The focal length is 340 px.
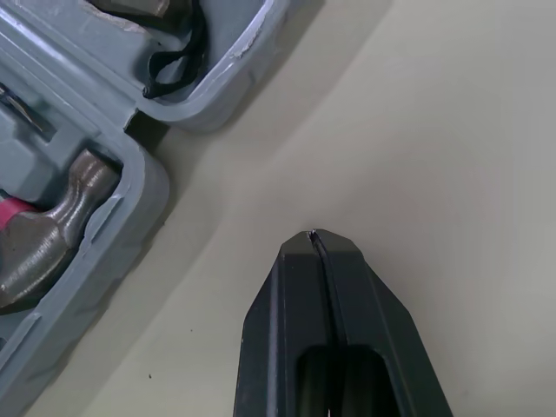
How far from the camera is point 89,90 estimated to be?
0.342 ft

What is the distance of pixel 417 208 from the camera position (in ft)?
0.318

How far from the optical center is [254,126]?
4.34 inches

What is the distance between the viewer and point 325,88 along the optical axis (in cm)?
10.7

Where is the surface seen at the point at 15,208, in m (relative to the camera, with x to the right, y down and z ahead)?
(-0.085, -0.001, 0.109)

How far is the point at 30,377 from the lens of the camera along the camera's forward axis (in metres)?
0.103

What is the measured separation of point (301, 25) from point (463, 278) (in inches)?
3.59

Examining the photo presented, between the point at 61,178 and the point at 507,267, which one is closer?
the point at 507,267

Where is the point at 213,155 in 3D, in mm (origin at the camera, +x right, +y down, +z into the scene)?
(-22, -18, 112)

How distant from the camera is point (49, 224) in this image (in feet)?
0.342

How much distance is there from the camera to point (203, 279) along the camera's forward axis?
0.108 m

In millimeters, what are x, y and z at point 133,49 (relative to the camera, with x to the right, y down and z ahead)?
(-45, -49, 104)

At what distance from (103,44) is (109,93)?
1.7 cm

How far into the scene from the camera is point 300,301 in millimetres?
64

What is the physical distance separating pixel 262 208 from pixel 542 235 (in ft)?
0.252

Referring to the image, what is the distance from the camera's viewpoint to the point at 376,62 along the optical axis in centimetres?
10.5

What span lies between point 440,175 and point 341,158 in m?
0.028

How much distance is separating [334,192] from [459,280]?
42 millimetres

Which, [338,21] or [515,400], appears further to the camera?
[338,21]

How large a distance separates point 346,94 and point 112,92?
0.233 ft
